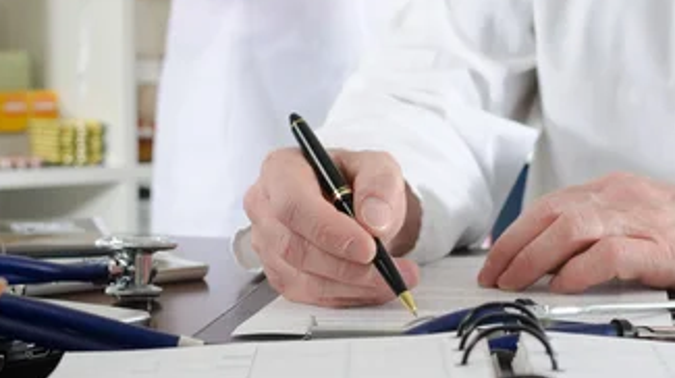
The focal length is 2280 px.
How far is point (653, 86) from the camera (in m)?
1.65
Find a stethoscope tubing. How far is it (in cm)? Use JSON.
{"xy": [21, 310], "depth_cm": 101.1}
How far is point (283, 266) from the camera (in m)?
1.27
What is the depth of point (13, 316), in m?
1.01
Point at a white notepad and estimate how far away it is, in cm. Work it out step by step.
Position in the image: (430, 302)
Edges: (235, 331), (663, 293)
Apparent size = √((663 - 235)² + (331 - 293)²) = 430 px
Physical size ≈ 23.1 cm
Depth = focal length × physical size / apparent size = 2280 × 23.1 / 430 = 122.5 cm
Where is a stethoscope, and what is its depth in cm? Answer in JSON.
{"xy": [636, 331], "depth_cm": 110.4}
